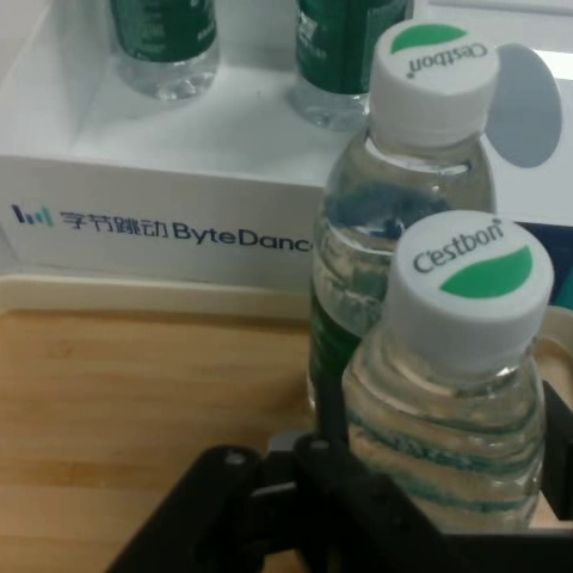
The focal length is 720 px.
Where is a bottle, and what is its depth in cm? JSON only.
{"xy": [165, 36], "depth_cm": 41.8}
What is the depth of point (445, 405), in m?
0.157
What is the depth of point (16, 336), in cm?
35.4
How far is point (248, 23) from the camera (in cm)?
50.2
